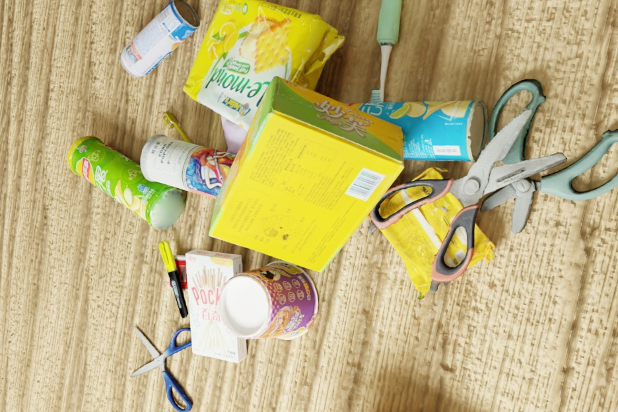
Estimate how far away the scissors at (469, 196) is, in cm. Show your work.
Edge pixels: (403, 261), (564, 155)
Actual size across the line of sight ≈ 20.8 cm
Apparent size = √((564 − 403)² + (261 − 155)²) = 193 px
Focal length ≈ 610 px
Depth = focal length × actual size ÷ apparent size = 610 × 20.8 ÷ 193 = 65.7 cm
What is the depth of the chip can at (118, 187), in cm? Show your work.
Edge pixels: (70, 147), (180, 215)
Actual size across the line of sight ≈ 20.6 cm
Apparent size = √((180 − 70)² + (215 − 147)²) = 129 px
Depth = focal length × actual size ÷ apparent size = 610 × 20.6 ÷ 129 = 97.4 cm
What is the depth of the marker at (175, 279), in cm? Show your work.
Edge pixels: (162, 241), (186, 316)
Actual size across the line of sight ≈ 12.1 cm
Apparent size = √((186 − 162)² + (316 − 241)²) = 79 px
Depth = focal length × actual size ÷ apparent size = 610 × 12.1 ÷ 79 = 93.4 cm
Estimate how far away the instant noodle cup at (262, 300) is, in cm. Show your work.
Edge pixels: (219, 300), (318, 300)
Actual size across the line of sight ≈ 13.3 cm
Apparent size = 318 − 219 = 99 px
Depth = focal length × actual size ÷ apparent size = 610 × 13.3 ÷ 99 = 81.9 cm
